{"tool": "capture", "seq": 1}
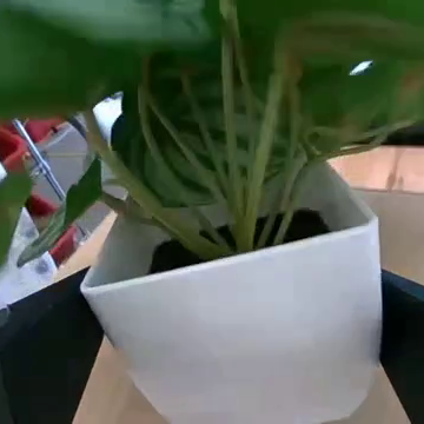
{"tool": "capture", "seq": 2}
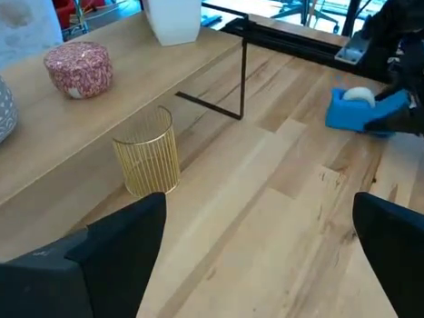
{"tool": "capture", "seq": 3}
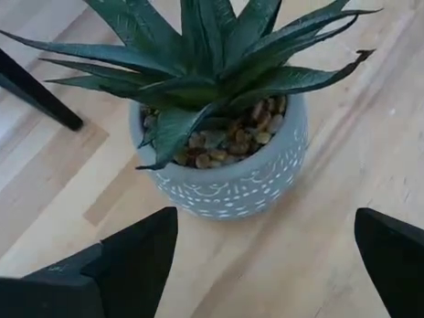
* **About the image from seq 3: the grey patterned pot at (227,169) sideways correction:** 0.4 inches to the left
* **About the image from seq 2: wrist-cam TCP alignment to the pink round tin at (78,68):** 6.1 inches to the left and 1.5 inches up
